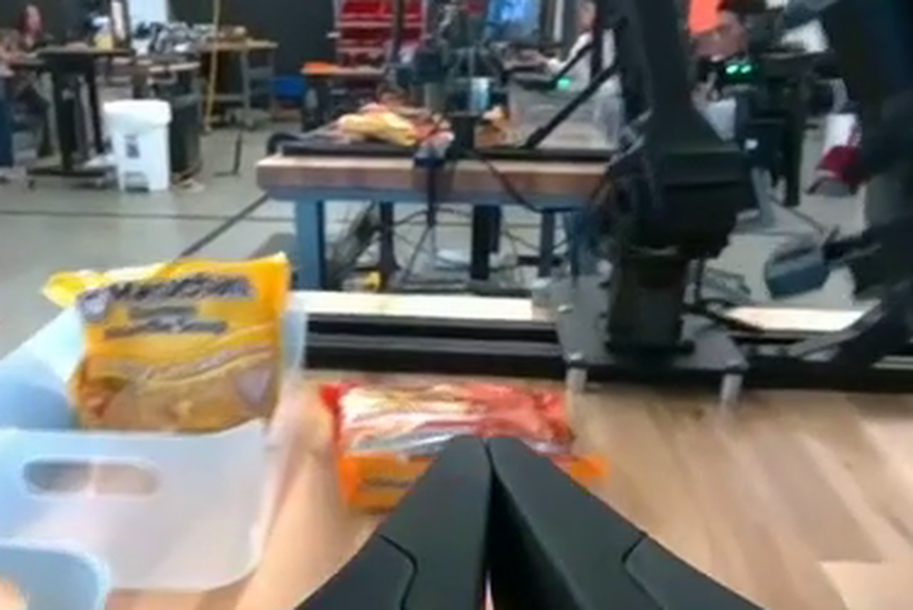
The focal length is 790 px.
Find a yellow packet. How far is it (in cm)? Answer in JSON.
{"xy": [180, 368], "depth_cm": 45.1}
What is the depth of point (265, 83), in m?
5.62
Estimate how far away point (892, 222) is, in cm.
34.4
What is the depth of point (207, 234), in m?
4.40
